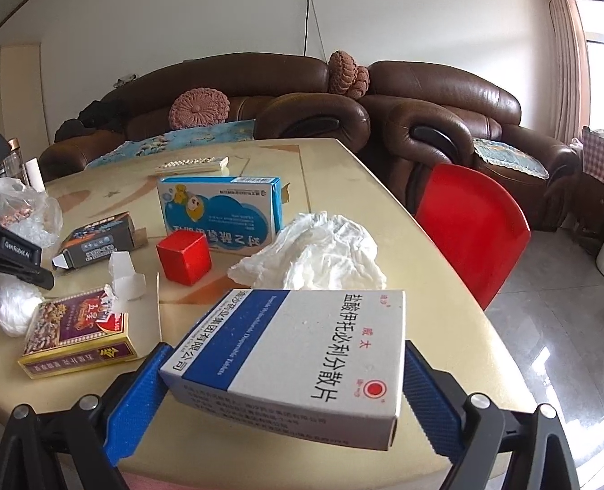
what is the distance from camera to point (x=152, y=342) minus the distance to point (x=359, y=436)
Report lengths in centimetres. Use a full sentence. From the viewpoint, point (x=152, y=342) is farther than point (x=359, y=436) by approximately 7.8 cm.
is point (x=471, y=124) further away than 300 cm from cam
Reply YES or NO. NO.
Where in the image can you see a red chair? (x=473, y=229)
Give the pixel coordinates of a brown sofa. (x=445, y=97)
